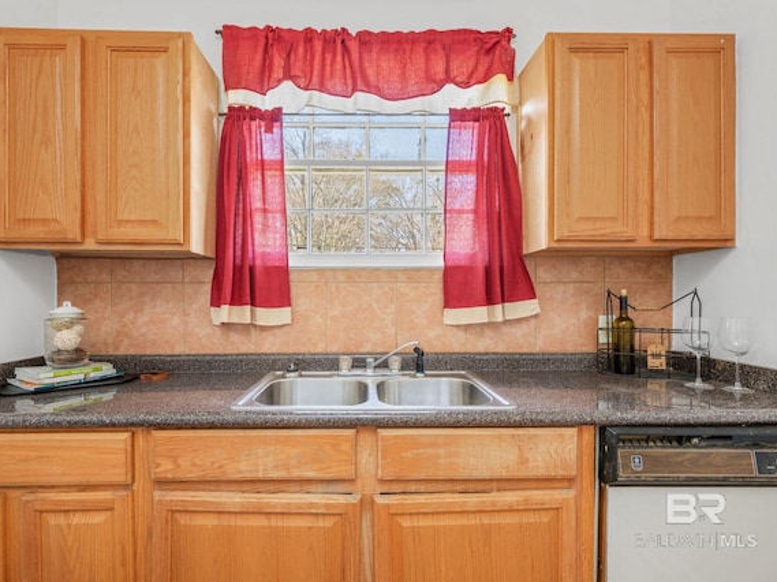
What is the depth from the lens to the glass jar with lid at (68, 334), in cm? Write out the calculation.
Edges: (63, 301), (66, 367)
True size across the line of sight ≈ 26.3 cm
Apparent size = √((66 - 63)² + (367 - 301)²) = 66 px
Focal length ≈ 450 px
Depth = focal length · true size / apparent size = 450 · 26.3 / 66 = 179.3 cm
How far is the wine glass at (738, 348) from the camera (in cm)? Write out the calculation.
Edges: (736, 317), (736, 393)
True size across the line of sight ≈ 26.7 cm
Apparent size = 393 - 317 = 76 px
Depth = focal length · true size / apparent size = 450 · 26.7 / 76 = 158.1 cm
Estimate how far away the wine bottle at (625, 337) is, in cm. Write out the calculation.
Edges: (623, 290), (623, 374)
True size across the line of sight ≈ 36.9 cm
Apparent size = 374 - 290 = 84 px
Depth = focal length · true size / apparent size = 450 · 36.9 / 84 = 197.7 cm
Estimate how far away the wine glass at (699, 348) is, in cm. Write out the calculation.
Edges: (694, 316), (699, 390)
True size across the line of sight ≈ 27.5 cm
Apparent size = √((699 - 694)² + (390 - 316)²) = 74 px
Depth = focal length · true size / apparent size = 450 · 27.5 / 74 = 167.2 cm
